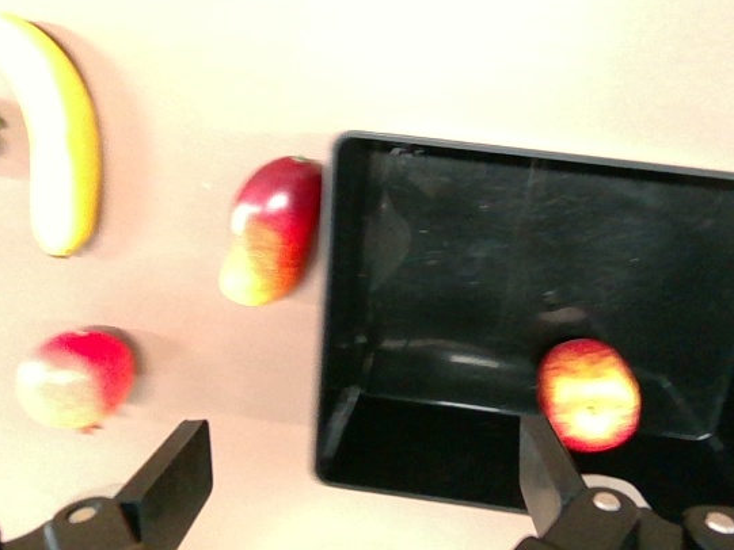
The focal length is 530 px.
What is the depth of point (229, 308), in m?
0.44
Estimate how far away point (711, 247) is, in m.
0.39
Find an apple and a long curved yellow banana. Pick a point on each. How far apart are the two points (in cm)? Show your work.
Apple: pixel (589, 394), depth ≈ 36.0 cm
Long curved yellow banana: pixel (49, 88), depth ≈ 37.2 cm
Difference across the image ≈ 43.7 cm
Depth difference = 37.2 − 36.0 = 1.2 cm
Straight-line distance = √(difference across the image² + depth difference²) = √(43.7² + 1.2²) = 43.7 cm
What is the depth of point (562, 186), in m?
0.39
